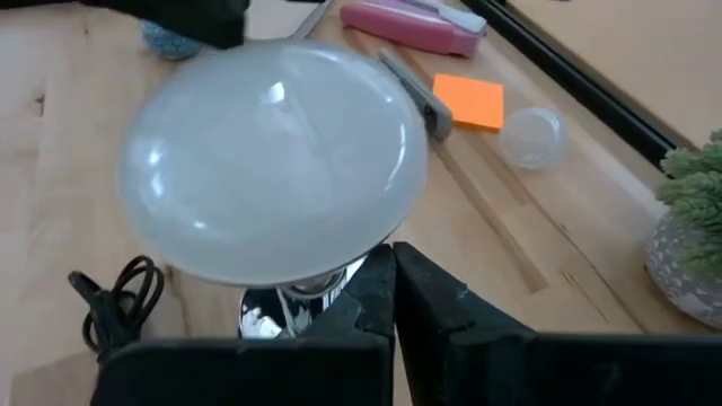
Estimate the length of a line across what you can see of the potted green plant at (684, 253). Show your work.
Actual size ≈ 11.0 cm
Edge pixels: (684, 150), (684, 311)
Size in pixels = 311 − 150 = 161 px
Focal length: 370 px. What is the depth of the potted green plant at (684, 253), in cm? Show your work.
Distance from the camera = focal length × actual size ÷ size in pixels = 370 × 11.0 ÷ 161 = 25.3 cm
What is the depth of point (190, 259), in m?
0.097
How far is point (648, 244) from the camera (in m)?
0.274
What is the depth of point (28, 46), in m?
0.410
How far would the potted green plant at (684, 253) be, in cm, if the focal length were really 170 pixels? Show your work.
Distance from the camera = focal length × actual size ÷ size in pixels = 170 × 11.0 ÷ 161 = 11.6 cm
